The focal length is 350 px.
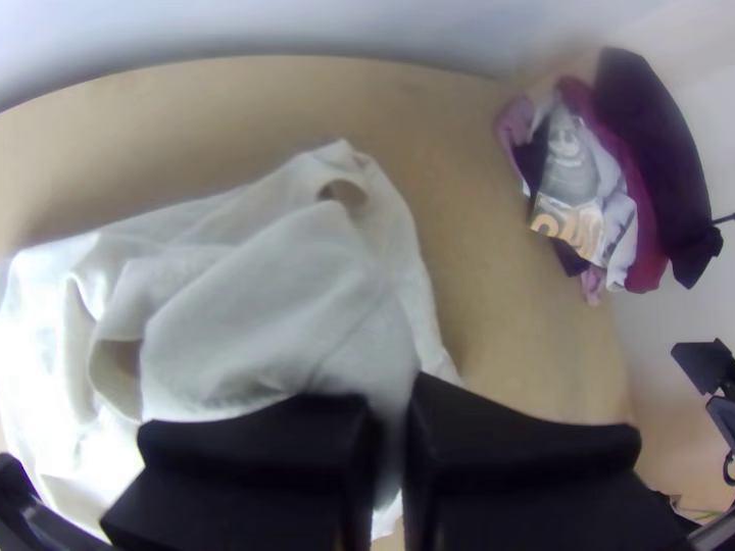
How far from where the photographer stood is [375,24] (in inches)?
15.87

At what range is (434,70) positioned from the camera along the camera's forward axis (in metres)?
0.393

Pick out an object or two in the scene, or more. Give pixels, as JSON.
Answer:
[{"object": "t-shirt", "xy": [258, 296]}]

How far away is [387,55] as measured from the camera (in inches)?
19.07

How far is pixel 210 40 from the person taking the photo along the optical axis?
0.318m

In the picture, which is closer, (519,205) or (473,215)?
(473,215)

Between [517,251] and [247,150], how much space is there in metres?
0.310

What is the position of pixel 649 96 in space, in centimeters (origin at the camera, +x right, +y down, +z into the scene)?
(35.5, -23.4, 29.6)

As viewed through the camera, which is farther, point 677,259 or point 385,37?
point 385,37

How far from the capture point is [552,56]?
0.594 meters

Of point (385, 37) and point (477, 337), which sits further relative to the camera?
point (385, 37)

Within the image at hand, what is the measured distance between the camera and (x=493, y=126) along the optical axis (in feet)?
1.406

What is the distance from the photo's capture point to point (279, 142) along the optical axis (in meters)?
0.262

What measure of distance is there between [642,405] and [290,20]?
2.870 feet

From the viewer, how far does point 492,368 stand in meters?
0.328

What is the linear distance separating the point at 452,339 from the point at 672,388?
55.4 centimetres

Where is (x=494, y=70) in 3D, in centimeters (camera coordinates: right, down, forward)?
(25.6, -42.7, 60.7)

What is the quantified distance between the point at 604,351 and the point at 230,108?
609 mm
